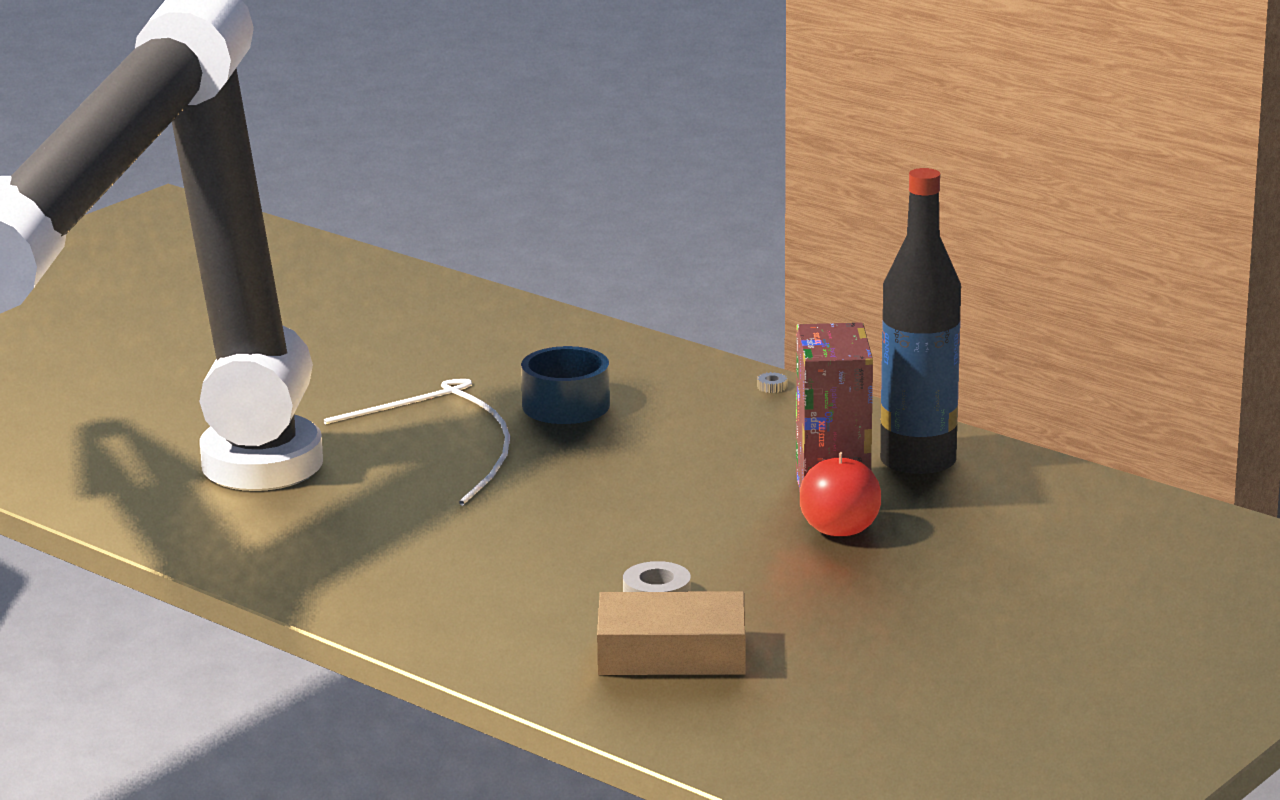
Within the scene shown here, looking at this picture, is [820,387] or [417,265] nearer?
[820,387]

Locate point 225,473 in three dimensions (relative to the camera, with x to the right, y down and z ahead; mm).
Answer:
(-407, 72, 3177)

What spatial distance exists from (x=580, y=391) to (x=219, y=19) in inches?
22.00

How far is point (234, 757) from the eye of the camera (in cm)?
450.7

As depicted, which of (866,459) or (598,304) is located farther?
(598,304)

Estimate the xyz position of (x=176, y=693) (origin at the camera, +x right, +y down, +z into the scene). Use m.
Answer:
(-0.670, 0.424, 4.676)

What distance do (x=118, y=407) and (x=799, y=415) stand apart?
2.415 ft

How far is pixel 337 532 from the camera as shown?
10.147 feet

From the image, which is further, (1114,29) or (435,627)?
(1114,29)

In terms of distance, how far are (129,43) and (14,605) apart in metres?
2.822

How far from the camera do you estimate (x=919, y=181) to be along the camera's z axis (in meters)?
3.095

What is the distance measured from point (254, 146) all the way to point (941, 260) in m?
3.897

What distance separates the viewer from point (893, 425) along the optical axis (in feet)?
10.450

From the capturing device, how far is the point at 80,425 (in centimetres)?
332.9

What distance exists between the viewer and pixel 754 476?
3194 millimetres

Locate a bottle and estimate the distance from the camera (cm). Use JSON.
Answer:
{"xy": [920, 341], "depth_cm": 313.6}

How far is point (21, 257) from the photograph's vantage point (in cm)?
279.7

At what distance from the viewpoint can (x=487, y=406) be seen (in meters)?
3.345
